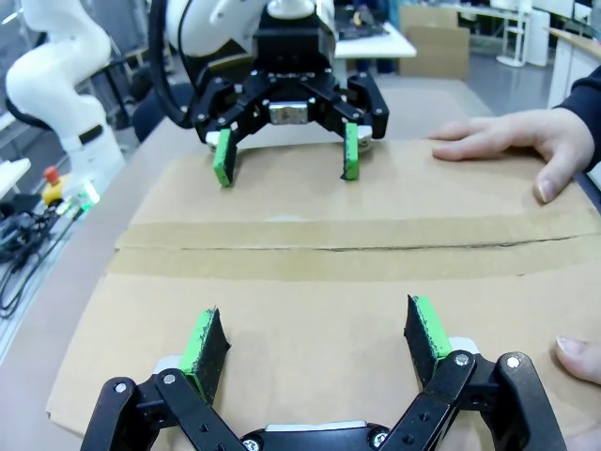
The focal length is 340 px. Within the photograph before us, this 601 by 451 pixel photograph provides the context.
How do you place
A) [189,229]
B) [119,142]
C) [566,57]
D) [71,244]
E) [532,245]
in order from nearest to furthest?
[532,245], [189,229], [71,244], [566,57], [119,142]

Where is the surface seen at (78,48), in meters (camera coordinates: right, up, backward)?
(-0.431, 0.357, -0.494)

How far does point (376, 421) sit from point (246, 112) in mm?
227

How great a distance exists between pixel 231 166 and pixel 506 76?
445.5cm

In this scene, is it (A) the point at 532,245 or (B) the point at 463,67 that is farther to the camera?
(B) the point at 463,67

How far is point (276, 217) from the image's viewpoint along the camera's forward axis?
0.217 meters

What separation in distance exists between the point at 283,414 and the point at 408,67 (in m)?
3.649

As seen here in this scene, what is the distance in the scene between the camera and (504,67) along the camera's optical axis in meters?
3.706

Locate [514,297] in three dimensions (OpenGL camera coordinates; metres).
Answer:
(0.111, -0.033, -0.152)

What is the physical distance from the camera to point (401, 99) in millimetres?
614

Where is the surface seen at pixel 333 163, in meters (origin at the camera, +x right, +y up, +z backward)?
(0.025, 0.052, -0.254)

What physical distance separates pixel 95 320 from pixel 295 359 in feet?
0.384

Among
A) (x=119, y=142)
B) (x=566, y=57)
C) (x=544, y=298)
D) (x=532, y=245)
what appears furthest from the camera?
(x=119, y=142)

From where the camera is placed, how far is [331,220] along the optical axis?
209 millimetres

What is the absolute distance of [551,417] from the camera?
6.1 centimetres

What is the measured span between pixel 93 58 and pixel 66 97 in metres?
0.127

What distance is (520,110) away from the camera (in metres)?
2.620

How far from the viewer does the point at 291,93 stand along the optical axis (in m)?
0.262

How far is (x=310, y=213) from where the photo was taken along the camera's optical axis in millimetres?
216

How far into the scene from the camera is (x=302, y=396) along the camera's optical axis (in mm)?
132

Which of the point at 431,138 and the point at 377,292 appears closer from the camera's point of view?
the point at 377,292

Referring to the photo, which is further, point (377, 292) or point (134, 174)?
point (134, 174)

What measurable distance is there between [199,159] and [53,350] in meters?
0.249
